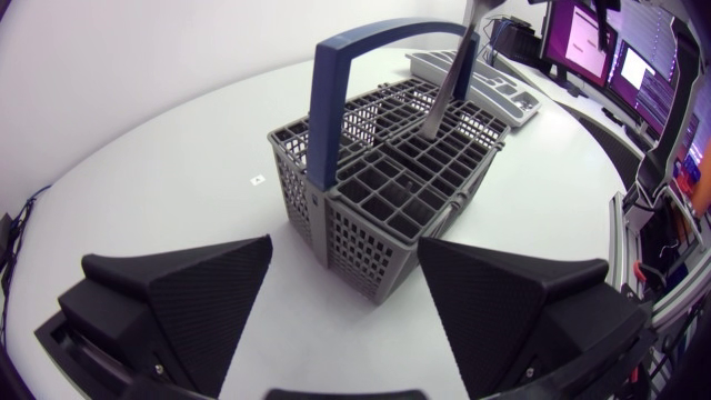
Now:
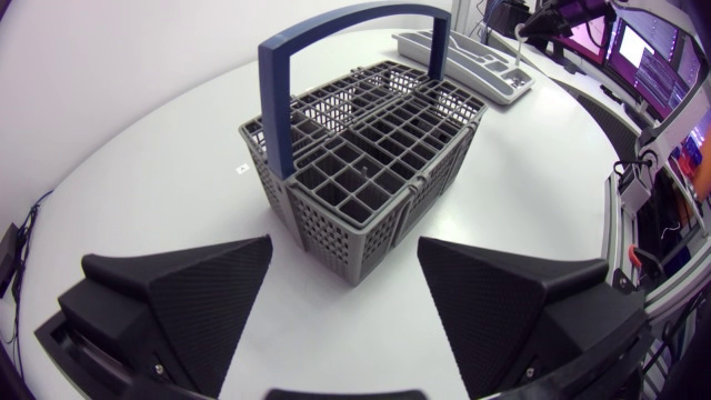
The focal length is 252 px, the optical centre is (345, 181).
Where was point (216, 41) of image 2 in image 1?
[230, 48]
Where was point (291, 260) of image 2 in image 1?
[312, 278]
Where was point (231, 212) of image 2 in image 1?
[246, 224]
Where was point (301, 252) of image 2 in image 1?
[323, 270]
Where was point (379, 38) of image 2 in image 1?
[393, 57]
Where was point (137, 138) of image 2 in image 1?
[143, 139]
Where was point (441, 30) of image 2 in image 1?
[471, 50]
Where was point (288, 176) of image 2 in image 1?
[329, 187]
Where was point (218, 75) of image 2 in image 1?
[230, 83]
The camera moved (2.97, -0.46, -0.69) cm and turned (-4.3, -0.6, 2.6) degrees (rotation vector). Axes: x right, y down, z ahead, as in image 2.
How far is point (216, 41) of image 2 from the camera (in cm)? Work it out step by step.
Same point in image 1: (230, 48)
Lens distortion: too large to triangulate
Estimated depth ≈ 50.7 cm
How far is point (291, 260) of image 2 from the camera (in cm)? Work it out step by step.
Same point in image 1: (312, 278)
Lens distortion: small
Without the rotation = (312, 278) rotated by (4.3, 0.6, -2.6) degrees = (319, 258)
Parallax in x = 319 − 291 = 28 px
Pixels from centre = 319 − 345 = -26 px
Depth = (focal length × move right − pixels from centre × move ahead) ÷ parallax = (252 × 2.97 − (-26) × (-0.69)) ÷ 28 = (748.44 − 17.94) ÷ 28 = 730.5 ÷ 28 = 26.1 cm
